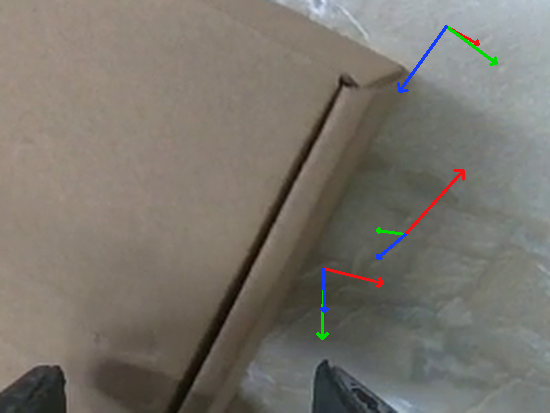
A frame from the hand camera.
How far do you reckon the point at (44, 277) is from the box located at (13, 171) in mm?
20 millimeters

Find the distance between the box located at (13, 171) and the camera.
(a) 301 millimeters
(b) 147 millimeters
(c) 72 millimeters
b

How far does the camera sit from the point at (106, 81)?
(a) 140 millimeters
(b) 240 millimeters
a

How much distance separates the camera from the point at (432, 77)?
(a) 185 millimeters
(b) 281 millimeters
a

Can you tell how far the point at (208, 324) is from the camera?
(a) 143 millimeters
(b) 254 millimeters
a

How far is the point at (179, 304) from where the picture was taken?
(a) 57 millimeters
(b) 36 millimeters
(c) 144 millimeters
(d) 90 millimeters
c

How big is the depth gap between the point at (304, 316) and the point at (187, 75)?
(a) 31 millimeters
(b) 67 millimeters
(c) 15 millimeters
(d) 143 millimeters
b

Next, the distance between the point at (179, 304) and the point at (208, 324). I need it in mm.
6 millimeters

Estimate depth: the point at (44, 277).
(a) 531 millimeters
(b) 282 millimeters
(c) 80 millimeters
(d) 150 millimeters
d

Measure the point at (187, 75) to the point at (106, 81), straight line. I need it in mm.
15 millimeters

